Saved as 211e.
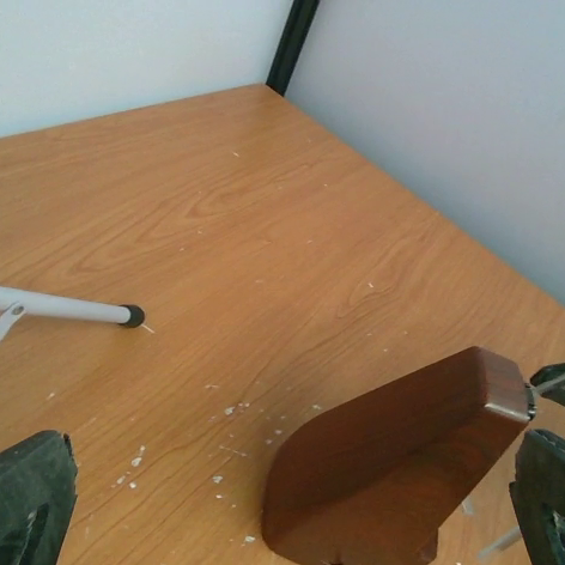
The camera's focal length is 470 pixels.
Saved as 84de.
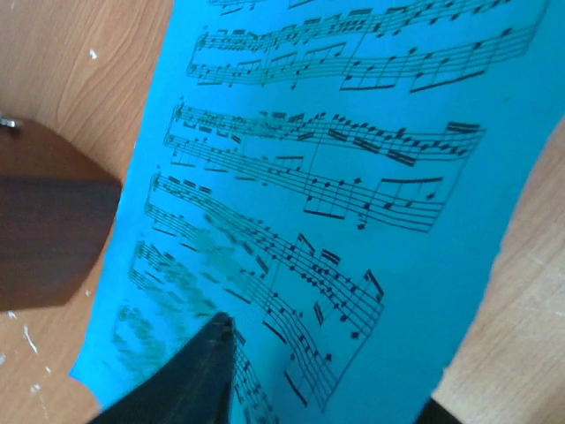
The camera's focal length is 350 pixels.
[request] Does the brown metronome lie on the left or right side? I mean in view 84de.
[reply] left
